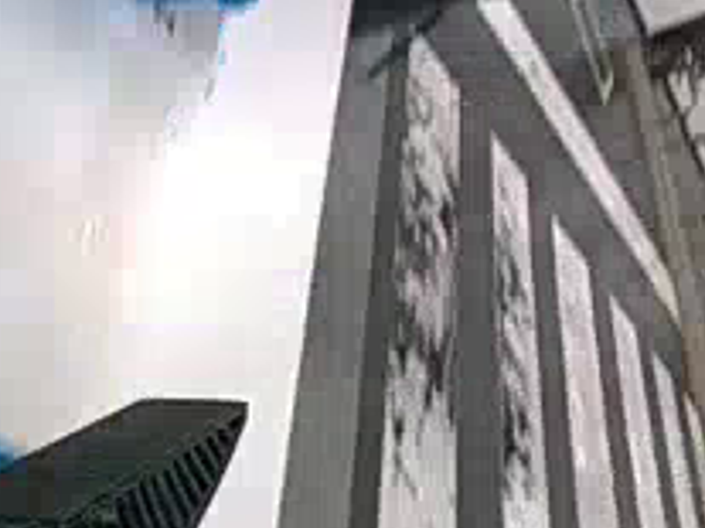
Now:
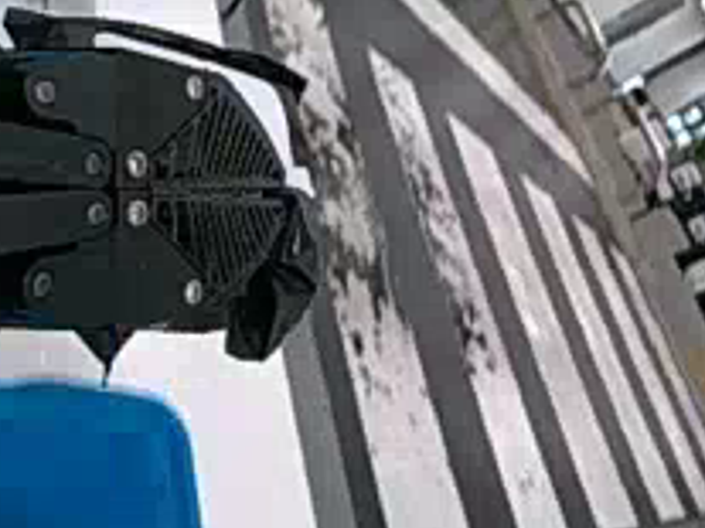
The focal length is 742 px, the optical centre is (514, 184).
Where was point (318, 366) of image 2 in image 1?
[353, 440]
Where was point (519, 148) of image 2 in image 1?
[615, 269]
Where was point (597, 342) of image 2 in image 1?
[646, 492]
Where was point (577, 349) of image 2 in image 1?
[622, 494]
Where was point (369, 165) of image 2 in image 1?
[462, 250]
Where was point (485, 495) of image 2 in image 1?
out of view
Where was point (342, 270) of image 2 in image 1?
[404, 347]
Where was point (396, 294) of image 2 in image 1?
[452, 387]
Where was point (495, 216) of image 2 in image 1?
[573, 333]
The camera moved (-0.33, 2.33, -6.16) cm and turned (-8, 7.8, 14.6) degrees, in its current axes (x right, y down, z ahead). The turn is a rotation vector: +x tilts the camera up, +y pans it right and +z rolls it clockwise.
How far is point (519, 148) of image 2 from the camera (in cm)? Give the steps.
Match in image 1: (615, 269)
Lens distortion: small
Without the rotation = (615, 269) rotated by (8, -7.8, -14.6) degrees = (519, 151)
Disparity in y = 151 − 148 = 3 px, too small to triangulate
Depth by eye ≈ 510.6 cm
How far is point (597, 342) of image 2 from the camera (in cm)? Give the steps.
Match in image 1: (646, 492)
Lens distortion: small
Without the rotation = (646, 492) rotated by (8, -7.8, -14.6) degrees = (597, 345)
Disparity in y = 345 − 342 = 3 px, too small to triangulate
Depth by eye ≈ 437.4 cm
